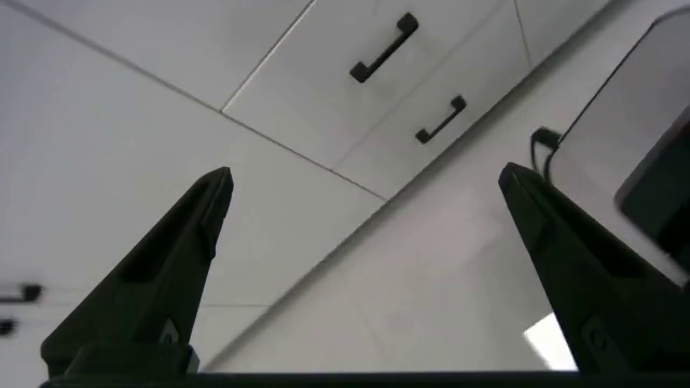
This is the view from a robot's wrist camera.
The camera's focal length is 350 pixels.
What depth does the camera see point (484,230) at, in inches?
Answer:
28.3
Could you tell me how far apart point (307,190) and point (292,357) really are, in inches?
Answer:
20.3
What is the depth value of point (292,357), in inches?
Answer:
34.3
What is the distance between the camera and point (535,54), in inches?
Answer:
22.6
